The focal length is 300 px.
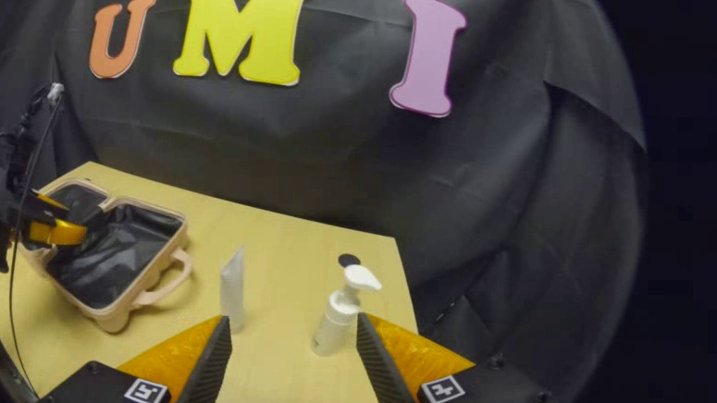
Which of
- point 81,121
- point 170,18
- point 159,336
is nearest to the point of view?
point 159,336

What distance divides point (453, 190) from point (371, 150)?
0.883 ft

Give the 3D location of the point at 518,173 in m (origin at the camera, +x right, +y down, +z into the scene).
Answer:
(0.488, -0.087, 0.770)

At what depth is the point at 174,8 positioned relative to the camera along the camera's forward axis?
0.503 meters

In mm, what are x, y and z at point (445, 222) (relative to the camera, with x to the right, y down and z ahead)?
(259, 70, 827)

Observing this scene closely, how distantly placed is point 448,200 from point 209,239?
639 mm

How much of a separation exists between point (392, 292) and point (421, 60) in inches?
23.88

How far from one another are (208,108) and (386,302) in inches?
27.15

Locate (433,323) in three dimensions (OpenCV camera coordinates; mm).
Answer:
(332, 561, 1072)

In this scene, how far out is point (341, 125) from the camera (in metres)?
0.680

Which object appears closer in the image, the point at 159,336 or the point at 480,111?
the point at 159,336

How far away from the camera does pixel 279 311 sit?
481 mm

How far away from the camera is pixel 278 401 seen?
312 mm

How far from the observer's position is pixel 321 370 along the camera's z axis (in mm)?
388

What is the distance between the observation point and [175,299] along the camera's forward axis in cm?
41.9

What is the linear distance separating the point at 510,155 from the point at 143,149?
110.0 cm

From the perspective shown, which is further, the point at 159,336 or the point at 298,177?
the point at 298,177

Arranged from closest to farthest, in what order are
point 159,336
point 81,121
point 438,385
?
point 438,385
point 159,336
point 81,121

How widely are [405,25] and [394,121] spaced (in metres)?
0.279

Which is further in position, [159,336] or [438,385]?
[159,336]

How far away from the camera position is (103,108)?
2.023 ft

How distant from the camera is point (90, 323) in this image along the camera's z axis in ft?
0.926

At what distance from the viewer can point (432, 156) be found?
733 millimetres
